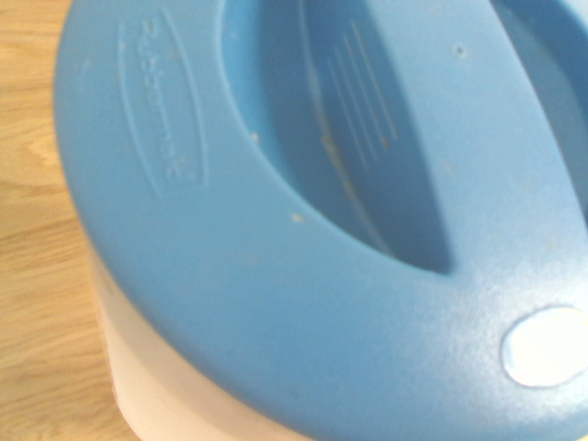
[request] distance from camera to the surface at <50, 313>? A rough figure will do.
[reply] around 29 centimeters
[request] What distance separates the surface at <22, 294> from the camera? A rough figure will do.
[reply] around 29 centimeters
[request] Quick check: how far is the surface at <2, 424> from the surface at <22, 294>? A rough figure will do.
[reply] around 6 centimeters
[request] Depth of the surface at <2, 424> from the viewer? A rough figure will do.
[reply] around 26 centimeters
